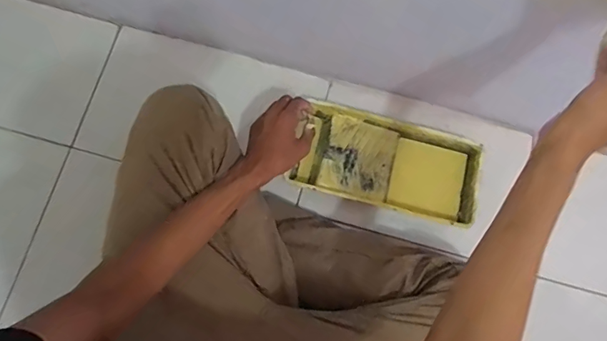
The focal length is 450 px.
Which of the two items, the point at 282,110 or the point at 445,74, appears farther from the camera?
the point at 445,74

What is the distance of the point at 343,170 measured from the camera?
785 millimetres

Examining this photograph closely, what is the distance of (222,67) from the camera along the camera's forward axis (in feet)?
2.852

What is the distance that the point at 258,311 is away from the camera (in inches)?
25.83

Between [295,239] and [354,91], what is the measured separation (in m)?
0.316

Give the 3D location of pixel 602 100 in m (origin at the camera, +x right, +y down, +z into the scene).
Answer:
(0.260, -0.061, 0.394)

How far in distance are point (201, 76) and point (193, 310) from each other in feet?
1.465

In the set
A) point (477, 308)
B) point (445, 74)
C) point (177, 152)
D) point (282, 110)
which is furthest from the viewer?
point (445, 74)

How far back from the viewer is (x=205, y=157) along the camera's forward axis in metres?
0.616

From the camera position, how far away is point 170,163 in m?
0.597

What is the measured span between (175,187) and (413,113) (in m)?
0.487

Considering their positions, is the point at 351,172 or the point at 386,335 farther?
the point at 351,172

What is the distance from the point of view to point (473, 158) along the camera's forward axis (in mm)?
800

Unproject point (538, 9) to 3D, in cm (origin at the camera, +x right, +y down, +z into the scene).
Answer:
(28.3, -19.3, 54.5)

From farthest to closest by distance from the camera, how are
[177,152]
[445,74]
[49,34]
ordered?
[49,34]
[445,74]
[177,152]

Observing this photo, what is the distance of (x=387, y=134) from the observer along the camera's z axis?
81.1cm

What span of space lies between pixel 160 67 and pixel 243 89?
162mm

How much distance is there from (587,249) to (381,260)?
487 millimetres

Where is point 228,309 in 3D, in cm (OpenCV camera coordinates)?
(-10.7, 19.9, 65.0)

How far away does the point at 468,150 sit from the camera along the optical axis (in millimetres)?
794

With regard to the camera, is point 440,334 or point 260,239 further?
point 260,239

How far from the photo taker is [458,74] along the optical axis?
0.722 metres

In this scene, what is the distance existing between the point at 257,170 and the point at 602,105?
0.400 meters
